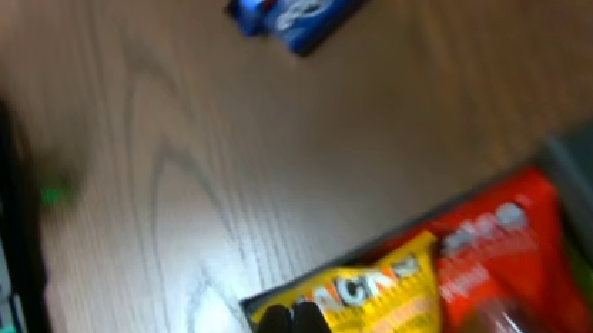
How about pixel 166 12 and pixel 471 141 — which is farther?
pixel 166 12

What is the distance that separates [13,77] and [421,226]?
0.426 meters

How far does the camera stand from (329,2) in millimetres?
326

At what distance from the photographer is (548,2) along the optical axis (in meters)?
0.301

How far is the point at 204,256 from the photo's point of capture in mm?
364

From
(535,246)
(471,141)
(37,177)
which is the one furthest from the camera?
(37,177)

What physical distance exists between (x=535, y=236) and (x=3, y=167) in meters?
0.454

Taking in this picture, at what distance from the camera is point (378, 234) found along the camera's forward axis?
32.1 centimetres

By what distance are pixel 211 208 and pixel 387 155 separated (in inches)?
5.63

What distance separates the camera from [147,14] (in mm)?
409

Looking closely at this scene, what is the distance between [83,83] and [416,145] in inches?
12.14

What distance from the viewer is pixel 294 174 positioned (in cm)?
34.6

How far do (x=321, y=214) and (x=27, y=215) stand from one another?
0.957 feet

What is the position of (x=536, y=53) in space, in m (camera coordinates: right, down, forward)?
(0.154, -0.073, 0.300)

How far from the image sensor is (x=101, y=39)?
0.425 meters

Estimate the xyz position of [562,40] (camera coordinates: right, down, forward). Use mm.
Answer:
(168, -80, 295)

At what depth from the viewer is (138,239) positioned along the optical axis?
1.270 ft

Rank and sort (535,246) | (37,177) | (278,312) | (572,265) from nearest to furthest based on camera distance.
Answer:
(278,312) < (535,246) < (572,265) < (37,177)

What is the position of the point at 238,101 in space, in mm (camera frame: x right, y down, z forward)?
(-46, -52, 368)

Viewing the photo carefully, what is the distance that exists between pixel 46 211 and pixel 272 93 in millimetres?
246

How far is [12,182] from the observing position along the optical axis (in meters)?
0.441

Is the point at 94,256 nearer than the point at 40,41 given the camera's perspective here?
Yes
